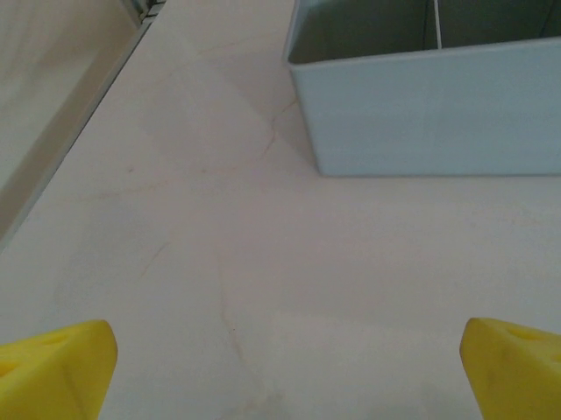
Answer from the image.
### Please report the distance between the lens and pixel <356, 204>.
19.6 cm

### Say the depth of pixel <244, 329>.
17.3 cm

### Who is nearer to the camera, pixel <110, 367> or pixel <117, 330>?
pixel <110, 367>

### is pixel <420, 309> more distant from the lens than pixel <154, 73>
no

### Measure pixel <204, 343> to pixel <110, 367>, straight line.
8.6 cm

